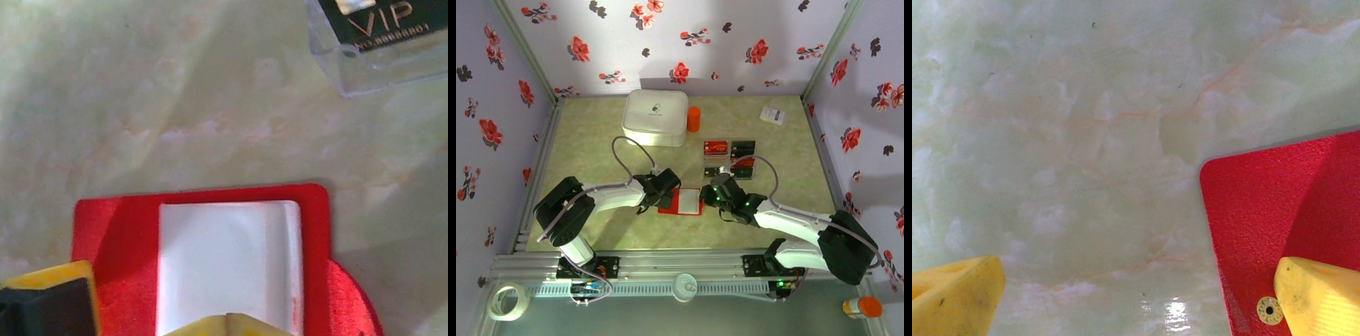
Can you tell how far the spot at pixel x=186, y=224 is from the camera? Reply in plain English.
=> From the lens, the spot at pixel x=186, y=224 is about 0.185 m away.
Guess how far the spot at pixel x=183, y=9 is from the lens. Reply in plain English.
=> The spot at pixel x=183, y=9 sits 0.213 m from the camera.
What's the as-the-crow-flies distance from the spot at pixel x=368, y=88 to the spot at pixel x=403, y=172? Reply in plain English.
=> The spot at pixel x=368, y=88 and the spot at pixel x=403, y=172 are 0.035 m apart.
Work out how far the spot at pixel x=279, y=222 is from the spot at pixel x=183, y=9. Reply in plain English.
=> The spot at pixel x=183, y=9 lies at a distance from the spot at pixel x=279, y=222 of about 0.128 m.
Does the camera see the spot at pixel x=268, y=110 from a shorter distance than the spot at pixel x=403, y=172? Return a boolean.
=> False
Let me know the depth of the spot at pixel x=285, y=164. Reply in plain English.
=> The spot at pixel x=285, y=164 appears at a camera distance of 0.167 m.
